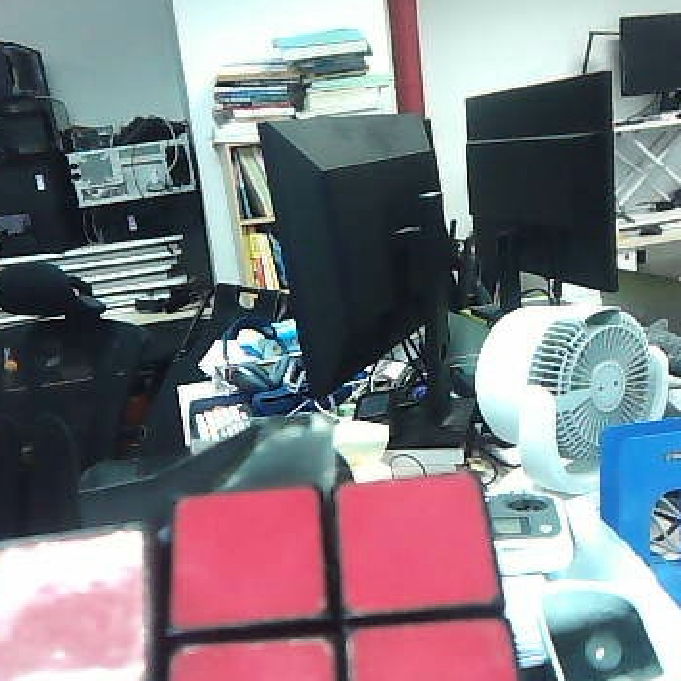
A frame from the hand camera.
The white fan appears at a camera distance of 107cm.
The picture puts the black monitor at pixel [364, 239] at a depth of 126cm.
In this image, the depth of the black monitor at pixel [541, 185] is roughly 168cm.
